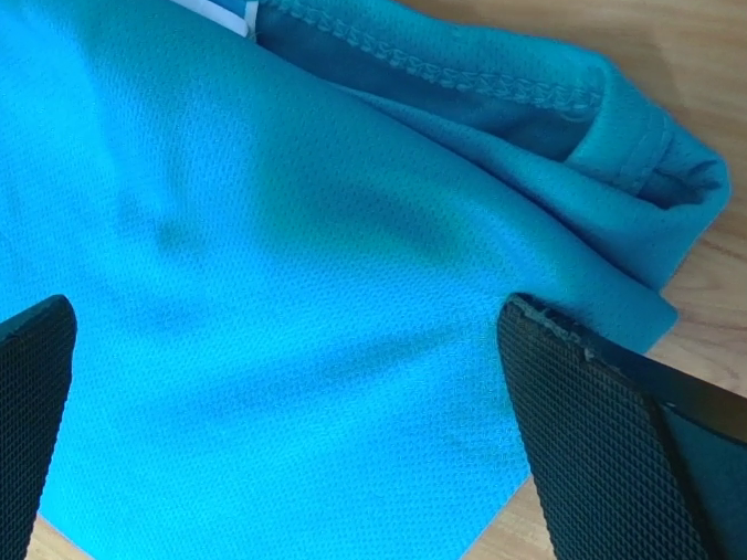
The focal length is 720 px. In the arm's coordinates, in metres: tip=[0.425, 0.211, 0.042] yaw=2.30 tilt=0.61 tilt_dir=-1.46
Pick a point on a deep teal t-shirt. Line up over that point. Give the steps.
Deep teal t-shirt: pixel (285, 192)
Going straight down, the gripper lands at: (300, 290)
Offset right in the picture ~ -0.004 m
Offset up in the picture ~ 0.021 m
Picture right, in the arm's axes = (cos(yaw), sin(yaw)) = (cos(2.30), sin(2.30)) = (-0.666, 0.746)
Picture up, in the arm's axes = (-sin(yaw), cos(yaw)) = (-0.746, -0.666)
Move = offset right * picture right + offset up * picture up = -0.004 * (-0.666, 0.746) + 0.021 * (-0.746, -0.666) = (-0.013, -0.017) m
Target = tip + move = (0.425, 0.211) + (-0.013, -0.017) = (0.412, 0.194) m
Distance to move = sqrt((-0.013)**2 + (-0.017)**2) = 0.021 m
Already lined up (within 0.02 m)? 0.021 >= 0.02, so no
